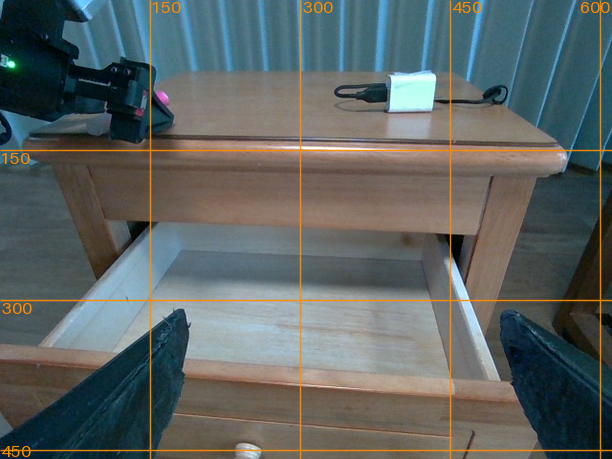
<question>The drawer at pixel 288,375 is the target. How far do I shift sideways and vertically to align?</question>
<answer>0.8 inches left, 4.9 inches down</answer>
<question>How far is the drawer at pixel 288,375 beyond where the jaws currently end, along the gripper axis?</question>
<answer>3.3 inches</answer>
